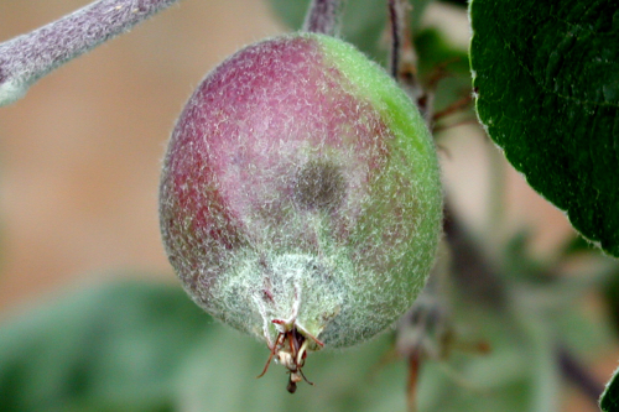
For a 3.6 cm opening, is the young green apple narrow enough? Reply YES or NO.

YES

What depth does the camera see the young green apple at? [centimetres] Roughly is fine.

roughly 10 cm

